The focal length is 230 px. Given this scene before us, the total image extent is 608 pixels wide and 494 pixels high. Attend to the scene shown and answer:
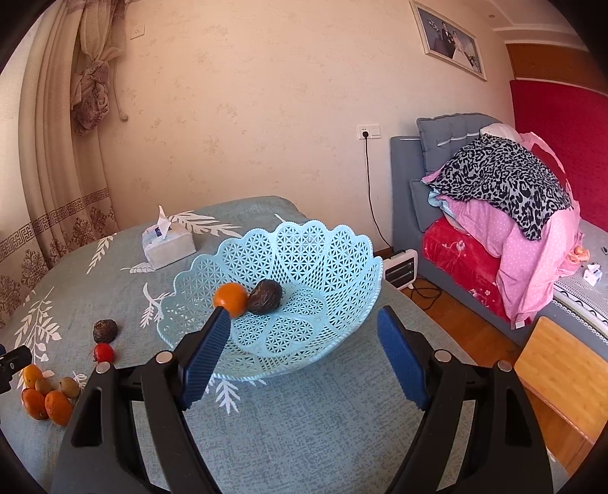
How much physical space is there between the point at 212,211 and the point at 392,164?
127.2 cm

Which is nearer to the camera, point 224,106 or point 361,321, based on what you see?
point 361,321

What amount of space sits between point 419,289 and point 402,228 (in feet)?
1.421

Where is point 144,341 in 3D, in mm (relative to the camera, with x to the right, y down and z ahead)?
(-185, 109, 215)

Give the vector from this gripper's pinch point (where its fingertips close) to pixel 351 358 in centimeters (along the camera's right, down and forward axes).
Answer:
(4.0, 5.5, 4.7)

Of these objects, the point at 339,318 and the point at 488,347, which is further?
the point at 488,347

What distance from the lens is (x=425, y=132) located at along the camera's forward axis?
116.5 cm

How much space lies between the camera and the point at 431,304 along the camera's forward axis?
1179 millimetres

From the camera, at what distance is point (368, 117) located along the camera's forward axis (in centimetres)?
125.8

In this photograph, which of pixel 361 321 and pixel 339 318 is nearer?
pixel 361 321

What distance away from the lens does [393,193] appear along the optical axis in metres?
1.471

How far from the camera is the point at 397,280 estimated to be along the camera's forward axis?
128.1 centimetres

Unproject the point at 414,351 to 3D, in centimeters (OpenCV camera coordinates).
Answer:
(4.2, 3.8, 7.4)

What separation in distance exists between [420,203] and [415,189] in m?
0.088

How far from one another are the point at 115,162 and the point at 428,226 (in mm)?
1848

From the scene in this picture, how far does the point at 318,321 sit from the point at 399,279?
47.54 inches

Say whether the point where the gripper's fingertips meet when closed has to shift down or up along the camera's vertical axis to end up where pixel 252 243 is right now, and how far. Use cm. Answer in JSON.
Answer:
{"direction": "up", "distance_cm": 4.3}

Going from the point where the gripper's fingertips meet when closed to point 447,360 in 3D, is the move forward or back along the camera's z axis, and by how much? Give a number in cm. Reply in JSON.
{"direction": "back", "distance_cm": 6.5}

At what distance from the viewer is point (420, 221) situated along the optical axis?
132.3 centimetres

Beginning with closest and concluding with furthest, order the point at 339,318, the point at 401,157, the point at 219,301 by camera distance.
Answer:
1. the point at 339,318
2. the point at 219,301
3. the point at 401,157

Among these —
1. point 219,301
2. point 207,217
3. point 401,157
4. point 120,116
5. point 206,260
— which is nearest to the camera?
point 219,301

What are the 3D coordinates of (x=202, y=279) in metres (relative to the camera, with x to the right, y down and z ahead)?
(-0.118, 0.036, 0.263)

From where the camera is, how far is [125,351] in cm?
19.9

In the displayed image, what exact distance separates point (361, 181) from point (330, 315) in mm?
1330

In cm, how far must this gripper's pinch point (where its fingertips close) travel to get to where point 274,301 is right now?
10.3

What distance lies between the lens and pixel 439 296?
121.9 cm

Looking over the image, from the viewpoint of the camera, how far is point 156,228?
427 millimetres
